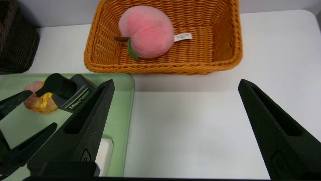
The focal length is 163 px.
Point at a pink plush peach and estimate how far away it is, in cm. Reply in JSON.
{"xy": [147, 33], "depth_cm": 31.0}
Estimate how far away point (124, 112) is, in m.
0.36
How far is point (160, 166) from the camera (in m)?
0.31
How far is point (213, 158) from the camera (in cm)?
30.2
